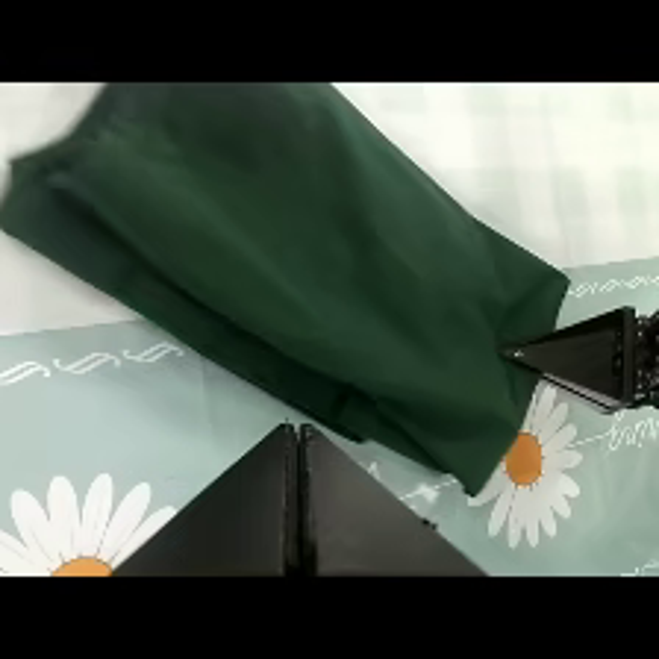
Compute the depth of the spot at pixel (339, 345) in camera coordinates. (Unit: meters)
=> 0.402 m.
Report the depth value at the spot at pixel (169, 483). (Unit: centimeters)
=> 36.6 cm.
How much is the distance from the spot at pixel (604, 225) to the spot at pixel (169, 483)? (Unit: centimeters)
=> 40.4 cm.
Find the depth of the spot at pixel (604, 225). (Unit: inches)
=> 22.2 in.
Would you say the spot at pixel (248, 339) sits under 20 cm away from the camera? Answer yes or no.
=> No.
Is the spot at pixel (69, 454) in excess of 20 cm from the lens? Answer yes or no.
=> Yes.
